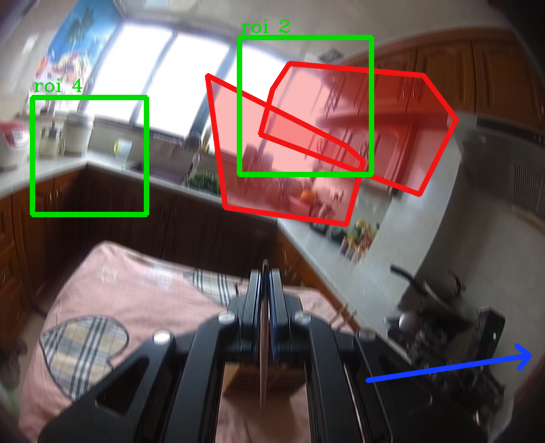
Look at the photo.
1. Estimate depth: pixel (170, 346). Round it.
Looks like 0.06 m.
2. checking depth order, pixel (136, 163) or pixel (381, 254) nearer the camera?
Closer: pixel (381, 254)
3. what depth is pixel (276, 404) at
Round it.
It's 0.29 m away.
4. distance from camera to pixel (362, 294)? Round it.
About 0.80 m from the camera.
